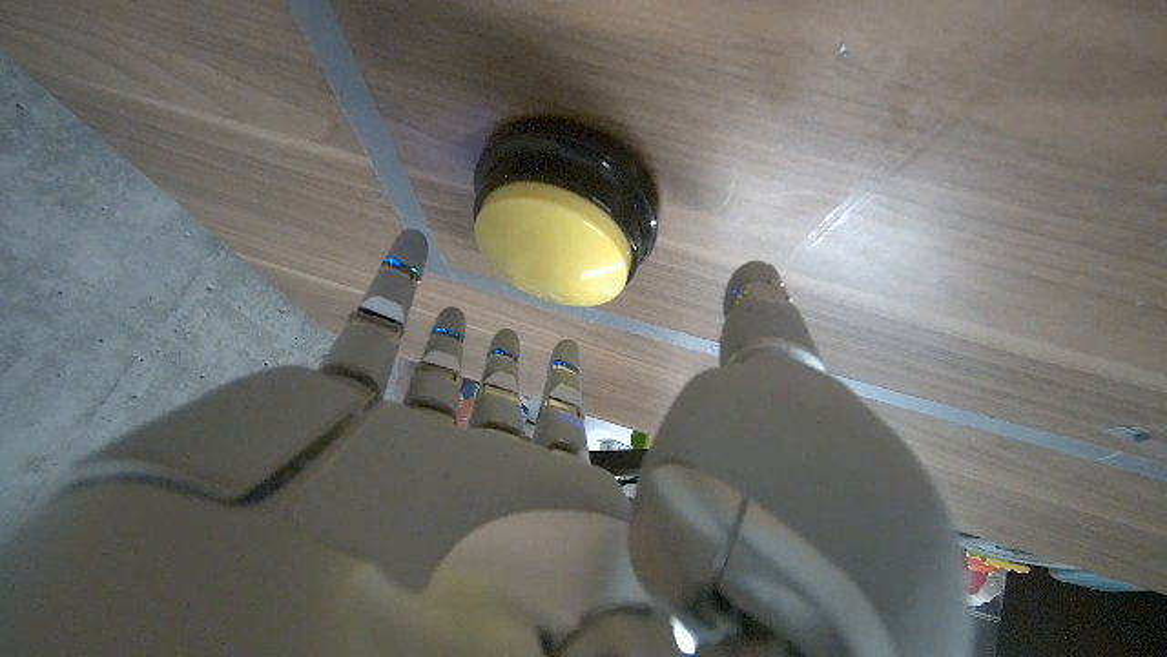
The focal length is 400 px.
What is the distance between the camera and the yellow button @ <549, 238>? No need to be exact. 0.16 m
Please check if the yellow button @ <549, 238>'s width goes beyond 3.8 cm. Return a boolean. true
